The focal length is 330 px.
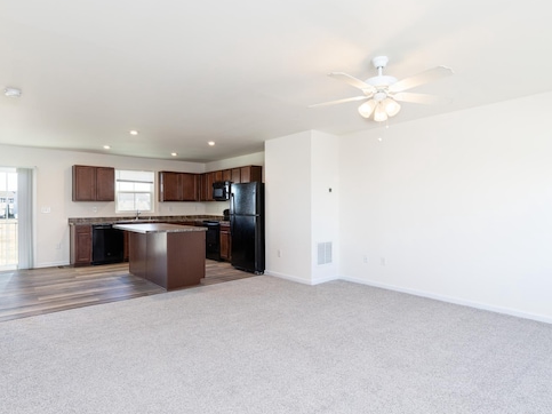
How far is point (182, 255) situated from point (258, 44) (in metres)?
3.58

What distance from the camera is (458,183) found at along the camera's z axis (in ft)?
13.9

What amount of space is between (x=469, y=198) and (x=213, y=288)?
385 centimetres

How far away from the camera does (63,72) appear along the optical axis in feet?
10.2

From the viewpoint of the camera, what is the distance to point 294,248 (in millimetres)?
5639

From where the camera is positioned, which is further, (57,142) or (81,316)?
(57,142)

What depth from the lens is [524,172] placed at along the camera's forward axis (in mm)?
3688

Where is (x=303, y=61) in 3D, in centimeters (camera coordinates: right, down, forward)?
(24, -124, 281)

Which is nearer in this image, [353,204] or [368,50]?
[368,50]

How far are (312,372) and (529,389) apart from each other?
1522 mm

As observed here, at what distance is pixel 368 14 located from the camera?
7.00 ft

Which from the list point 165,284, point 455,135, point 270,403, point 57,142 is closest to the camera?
point 270,403

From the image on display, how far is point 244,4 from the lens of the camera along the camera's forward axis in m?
2.08

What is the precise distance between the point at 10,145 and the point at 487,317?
28.2 feet

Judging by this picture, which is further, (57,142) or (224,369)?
(57,142)

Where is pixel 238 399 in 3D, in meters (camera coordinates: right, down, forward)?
(-0.25, 1.28, 2.18)

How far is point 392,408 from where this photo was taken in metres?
2.05

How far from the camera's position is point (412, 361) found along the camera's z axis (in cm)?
266

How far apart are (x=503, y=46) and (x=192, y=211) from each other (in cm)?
800

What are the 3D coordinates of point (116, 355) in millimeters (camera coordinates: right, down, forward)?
(-1362, 1266, 2861)

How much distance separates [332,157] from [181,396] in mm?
4345

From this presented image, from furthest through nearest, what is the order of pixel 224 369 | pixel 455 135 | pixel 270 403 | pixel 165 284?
pixel 165 284 → pixel 455 135 → pixel 224 369 → pixel 270 403

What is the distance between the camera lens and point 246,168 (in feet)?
23.4
